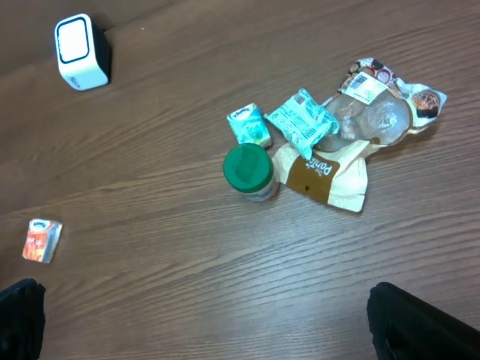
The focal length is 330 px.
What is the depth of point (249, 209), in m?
0.502
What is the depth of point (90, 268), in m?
0.567
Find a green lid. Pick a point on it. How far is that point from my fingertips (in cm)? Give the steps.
Where the fingertips would meet: pixel (213, 297), depth ≈ 9.5 cm
Green lid: pixel (247, 163), depth ≈ 43.6 cm
Ahead = object depth − fingertip depth = 43.6 − 9.5 = 34.1 cm
Right of the fingertips ≈ 4.5 cm
Down from the fingertips ≈ -5.5 cm
Total distance = √(ahead² + right² + down²) = √(34.1² + 4.5² + (-5.5)²) = 34.8 cm
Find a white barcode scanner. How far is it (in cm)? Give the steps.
Location: (84, 50)
Edge pixels: (57, 58), (109, 45)
Size in the image = √((109 − 57)² + (58 − 45)²) = 54 px
True size ≈ 10.8 cm
Depth = focal length × true size ÷ size in the image = 330 × 10.8 ÷ 54 = 66.0 cm
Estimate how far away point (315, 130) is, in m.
0.450
